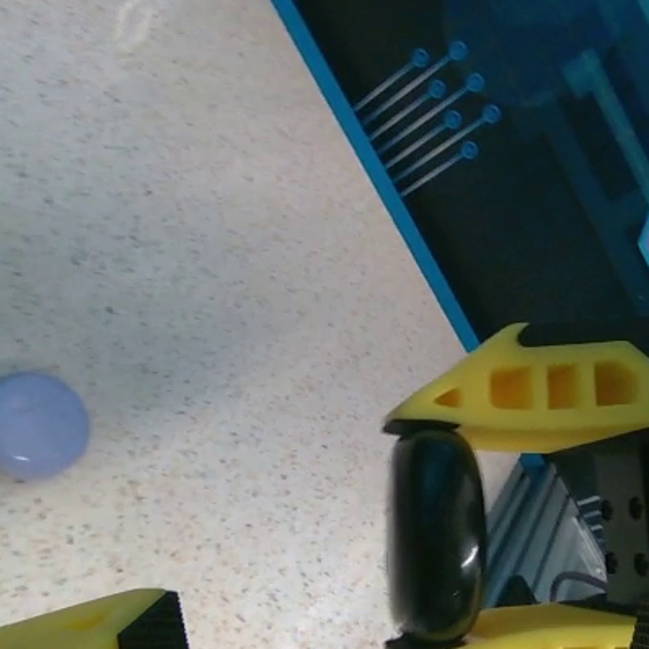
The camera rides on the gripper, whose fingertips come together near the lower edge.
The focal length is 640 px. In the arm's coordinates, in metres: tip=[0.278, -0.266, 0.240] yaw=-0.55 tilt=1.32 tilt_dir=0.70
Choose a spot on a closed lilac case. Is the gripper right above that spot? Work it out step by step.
Closed lilac case: pixel (26, 424)
Where the gripper would land: left of the image
Error right in the image ~ -0.008 m (measured parallel to the ground, though from here the point appears right of the landing spot)
Error up in the image ~ 0.126 m
Image right, in the arm's axes = (cos(yaw), sin(yaw)) = (cos(-0.55), sin(-0.55)) = (0.853, -0.523)
Image up, in the arm's axes = (-sin(yaw), cos(yaw)) = (0.523, 0.853)
Move = error right * image right + error up * image up = -0.008 * (0.853, -0.523) + 0.126 * (0.523, 0.853) = (0.059, 0.112) m
Target = tip + move = (0.278, -0.266) + (0.059, 0.112) = (0.337, -0.154) m
Length of the move = sqrt(0.059**2 + 0.112**2) = 0.127 m
Lined up (within 0.02 m)? 0.127 >= 0.02, so no
